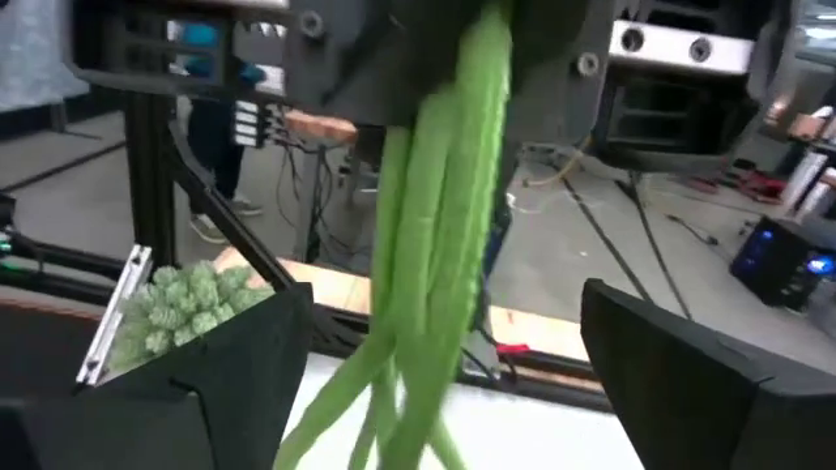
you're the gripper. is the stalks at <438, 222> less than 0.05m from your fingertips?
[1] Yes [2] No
1
